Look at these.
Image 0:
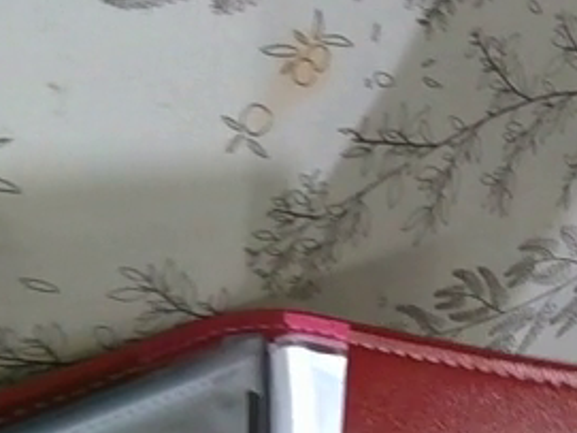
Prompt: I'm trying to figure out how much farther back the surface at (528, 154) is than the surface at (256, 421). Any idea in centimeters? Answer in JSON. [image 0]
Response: {"answer_cm": 5.1}

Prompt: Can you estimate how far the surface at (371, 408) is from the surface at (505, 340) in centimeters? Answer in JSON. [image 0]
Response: {"answer_cm": 8.4}

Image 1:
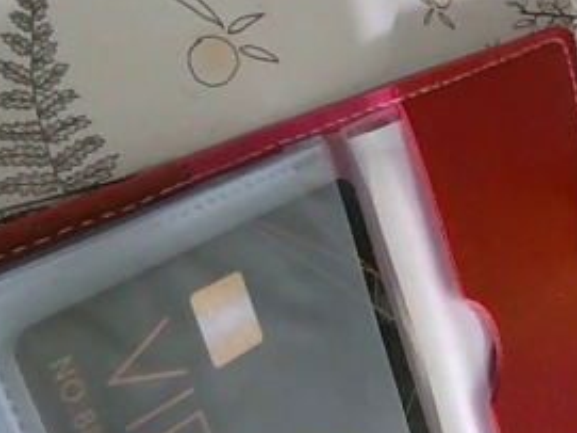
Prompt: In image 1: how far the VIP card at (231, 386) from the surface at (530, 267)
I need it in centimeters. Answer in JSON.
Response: {"answer_cm": 7.4}

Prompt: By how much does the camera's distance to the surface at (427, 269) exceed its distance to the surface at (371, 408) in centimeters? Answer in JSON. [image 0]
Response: {"answer_cm": 4.4}

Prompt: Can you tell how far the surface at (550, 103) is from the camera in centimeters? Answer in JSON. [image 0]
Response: {"answer_cm": 20.1}

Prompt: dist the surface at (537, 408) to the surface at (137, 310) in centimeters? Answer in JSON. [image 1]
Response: {"answer_cm": 9.3}

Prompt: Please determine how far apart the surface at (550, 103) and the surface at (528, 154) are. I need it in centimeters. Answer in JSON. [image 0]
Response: {"answer_cm": 1.4}

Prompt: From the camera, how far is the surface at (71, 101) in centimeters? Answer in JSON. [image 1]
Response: {"answer_cm": 11.9}

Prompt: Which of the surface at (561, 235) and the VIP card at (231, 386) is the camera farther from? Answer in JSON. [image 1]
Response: {"answer": "surface at (561, 235)"}

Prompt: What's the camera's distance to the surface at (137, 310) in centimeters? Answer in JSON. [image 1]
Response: {"answer_cm": 11.9}

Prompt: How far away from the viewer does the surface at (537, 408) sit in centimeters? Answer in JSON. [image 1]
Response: {"answer_cm": 17.0}

